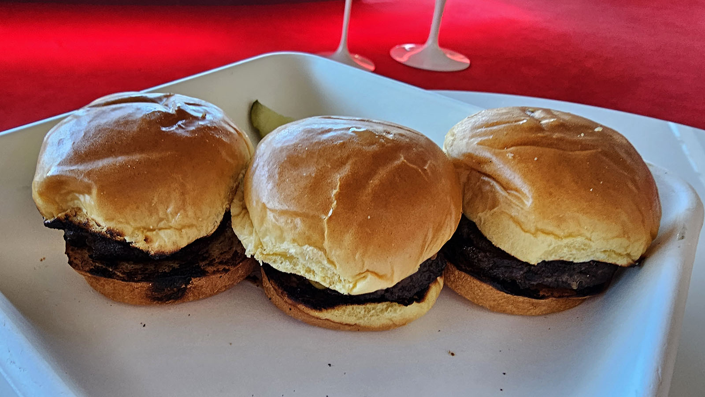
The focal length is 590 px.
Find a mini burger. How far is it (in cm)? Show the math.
Pixel: (348, 220)
Edge pixels: (253, 159), (441, 282)
Size in pixels = √((441 - 253)² + (282 - 159)²) = 225 px
Physical size ≈ 7.2 cm
Depth = focal length × physical size / size in pixels = 590 × 7.2 / 225 = 18.9 cm
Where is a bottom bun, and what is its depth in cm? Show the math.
Pixel: (171, 286)
Edge pixels: (94, 289), (258, 266)
Size in pixels = √((258 - 94)² + (289 - 266)²) = 166 px
Physical size ≈ 5.6 cm
Depth = focal length × physical size / size in pixels = 590 × 5.6 / 166 = 19.9 cm
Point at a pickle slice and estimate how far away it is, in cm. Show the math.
Pixel: (266, 118)
Edge pixels: (250, 113), (294, 120)
Size in pixels = √((294 - 250)² + (120 - 113)²) = 45 px
Physical size ≈ 2.2 cm
Depth = focal length × physical size / size in pixels = 590 × 2.2 / 45 = 28.8 cm
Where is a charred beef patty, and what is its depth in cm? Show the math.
Pixel: (146, 264)
Edge pixels: (66, 254), (244, 258)
Size in pixels = √((244 - 66)² + (258 - 254)²) = 178 px
Physical size ≈ 6.0 cm
Depth = focal length × physical size / size in pixels = 590 × 6.0 / 178 = 19.9 cm
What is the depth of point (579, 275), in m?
0.207
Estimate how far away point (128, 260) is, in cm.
19.8
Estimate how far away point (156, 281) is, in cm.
19.8
